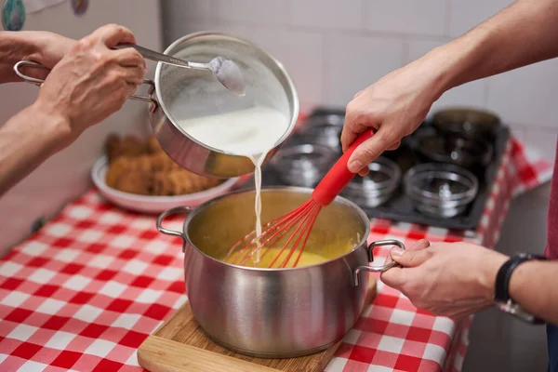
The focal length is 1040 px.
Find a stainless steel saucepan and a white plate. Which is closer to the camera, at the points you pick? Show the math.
Stainless steel saucepan: at (209, 99), depth ≈ 126.3 cm
White plate: at (147, 199), depth ≈ 151.1 cm
Compare the depths: 126.3 < 151.1
Answer: stainless steel saucepan
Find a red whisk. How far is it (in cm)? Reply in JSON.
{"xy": [297, 218], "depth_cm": 123.1}
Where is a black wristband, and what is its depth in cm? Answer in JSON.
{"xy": [505, 283], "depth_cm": 102.3}
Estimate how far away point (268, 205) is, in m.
1.309
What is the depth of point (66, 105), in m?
1.106
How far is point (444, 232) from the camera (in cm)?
148.0
